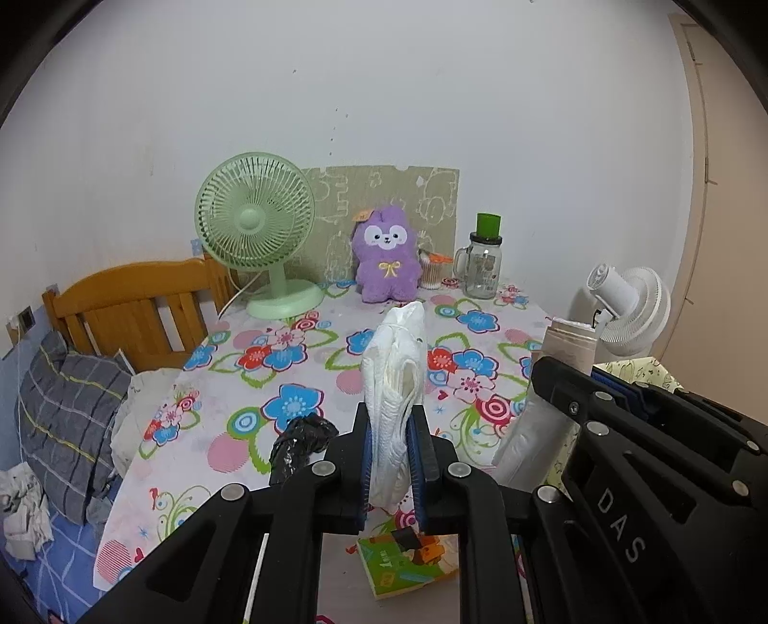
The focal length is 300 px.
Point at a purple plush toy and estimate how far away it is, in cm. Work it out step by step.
Position in the image: (385, 261)
Opposite edges: (354, 258), (418, 251)
Size in the image = sqrt((418 - 354)**2 + (258 - 251)**2) = 64 px
Physical size ~ 13.8 cm
Distance from the camera = focal length * physical size / size in the image = 300 * 13.8 / 64 = 64.7 cm
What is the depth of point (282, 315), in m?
0.565
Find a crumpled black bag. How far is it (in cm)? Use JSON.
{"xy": [300, 444], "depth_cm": 27.1}
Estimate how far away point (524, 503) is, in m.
0.065
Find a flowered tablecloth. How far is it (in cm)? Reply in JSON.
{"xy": [288, 364], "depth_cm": 43.6}
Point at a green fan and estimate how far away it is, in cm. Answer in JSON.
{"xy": [257, 225], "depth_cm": 42.3}
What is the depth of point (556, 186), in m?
0.640
